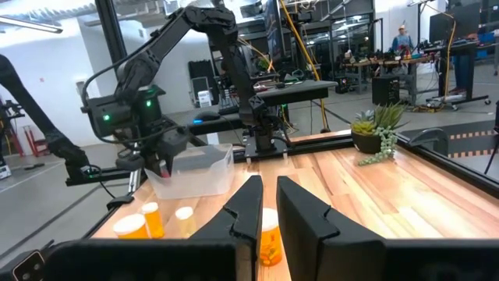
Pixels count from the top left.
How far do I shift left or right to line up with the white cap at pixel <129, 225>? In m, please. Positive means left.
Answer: 0.195
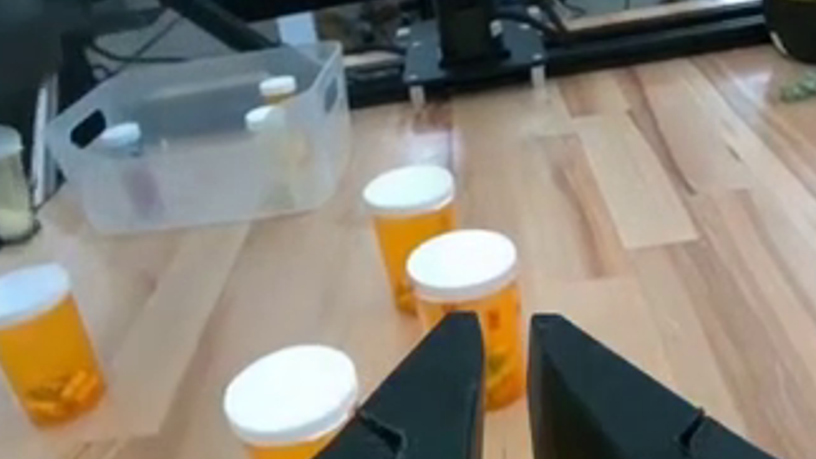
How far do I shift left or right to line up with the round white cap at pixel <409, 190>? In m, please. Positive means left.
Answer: 0.025
